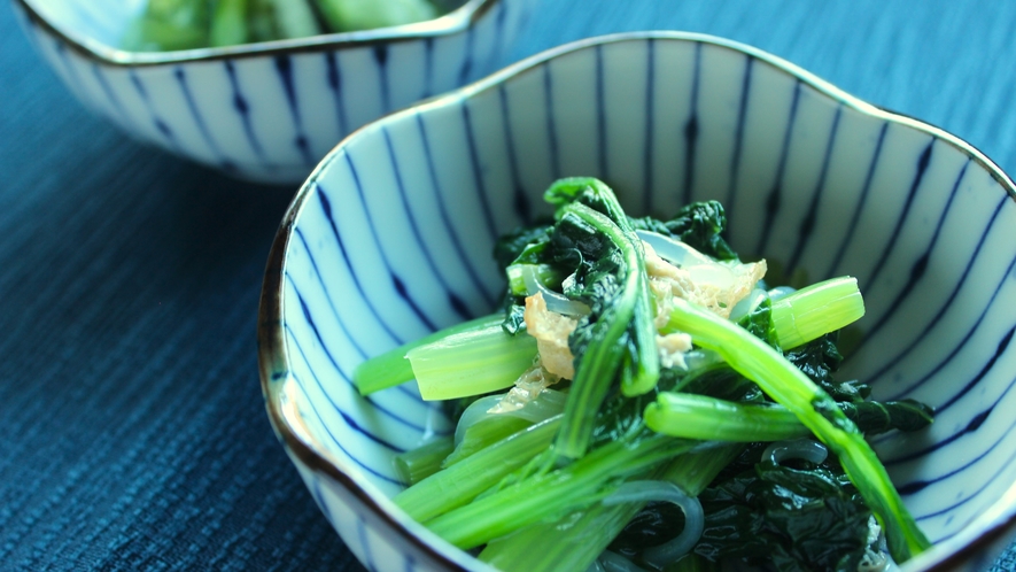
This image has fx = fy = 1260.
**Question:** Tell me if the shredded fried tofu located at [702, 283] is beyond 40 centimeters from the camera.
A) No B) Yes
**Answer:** A

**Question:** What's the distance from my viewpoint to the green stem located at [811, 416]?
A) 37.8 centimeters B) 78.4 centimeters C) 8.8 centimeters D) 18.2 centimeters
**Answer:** D

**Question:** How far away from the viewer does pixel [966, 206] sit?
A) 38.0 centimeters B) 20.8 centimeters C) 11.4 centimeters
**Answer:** B

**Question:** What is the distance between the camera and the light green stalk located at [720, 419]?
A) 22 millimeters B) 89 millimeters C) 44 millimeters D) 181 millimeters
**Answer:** D

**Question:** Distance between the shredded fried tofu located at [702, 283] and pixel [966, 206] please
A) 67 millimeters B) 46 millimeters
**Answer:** B

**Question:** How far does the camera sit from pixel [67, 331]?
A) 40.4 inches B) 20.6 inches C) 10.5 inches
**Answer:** C

